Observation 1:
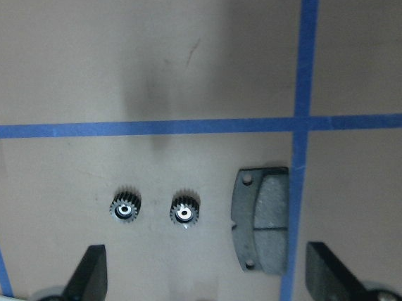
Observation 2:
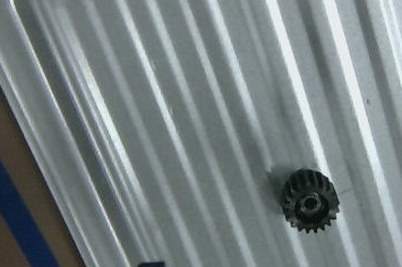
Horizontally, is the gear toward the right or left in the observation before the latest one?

left

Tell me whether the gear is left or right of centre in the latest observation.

right

